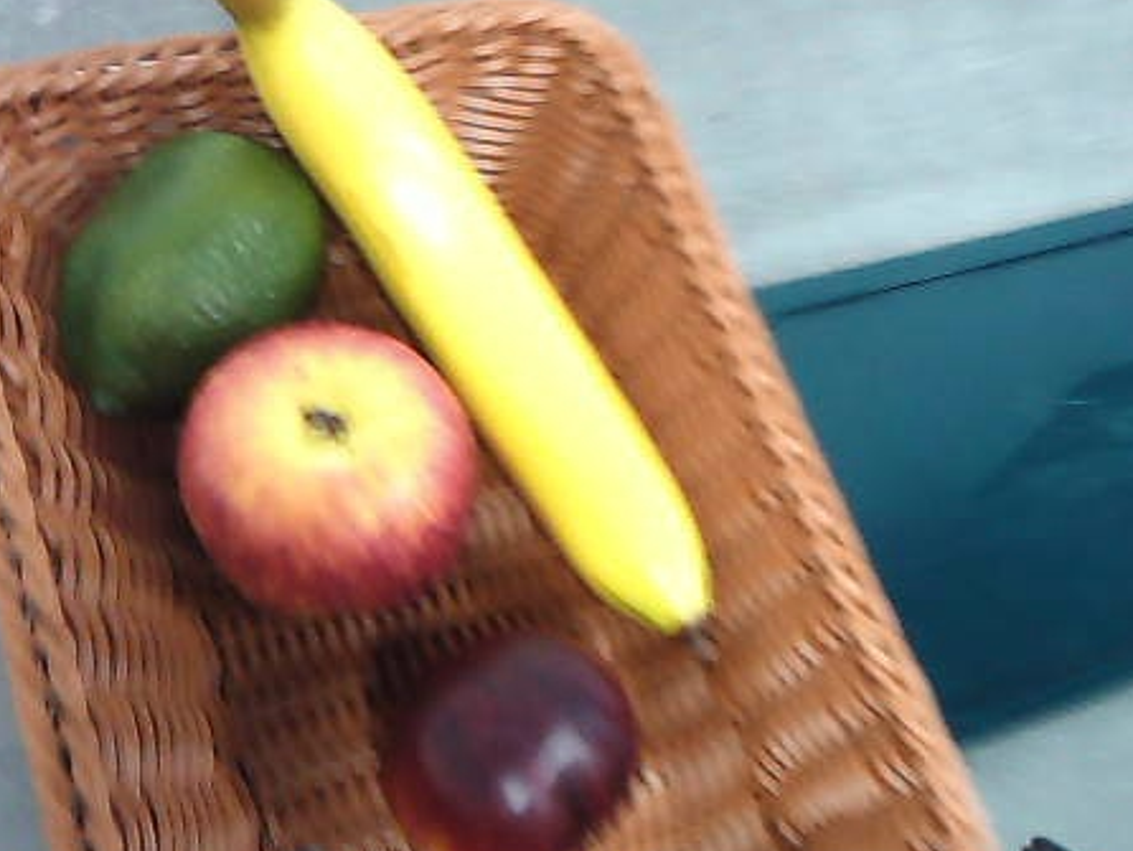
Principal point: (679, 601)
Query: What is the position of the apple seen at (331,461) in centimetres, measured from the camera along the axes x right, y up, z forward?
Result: -7.8, 3.1, 25.9
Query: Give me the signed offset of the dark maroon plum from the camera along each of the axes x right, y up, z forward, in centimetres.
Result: -3.6, -3.3, 25.3
